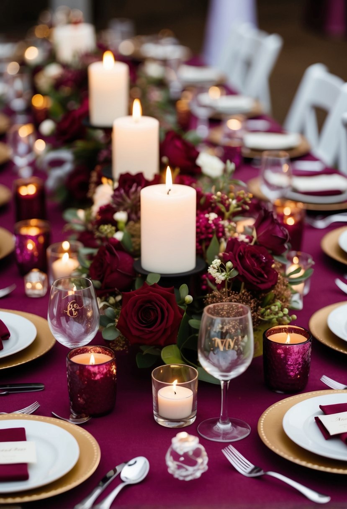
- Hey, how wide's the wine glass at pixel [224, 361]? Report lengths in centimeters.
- About 6.9 centimeters.
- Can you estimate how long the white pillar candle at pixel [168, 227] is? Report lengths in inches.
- About 6.6 inches.
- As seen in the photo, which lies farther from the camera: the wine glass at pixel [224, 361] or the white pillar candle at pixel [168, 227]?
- The white pillar candle.
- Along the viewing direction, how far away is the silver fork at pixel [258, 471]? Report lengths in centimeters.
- About 147.3 centimeters.
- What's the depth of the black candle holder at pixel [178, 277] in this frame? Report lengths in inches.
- About 67.8 inches.
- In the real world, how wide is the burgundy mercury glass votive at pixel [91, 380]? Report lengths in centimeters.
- About 7.1 centimeters.
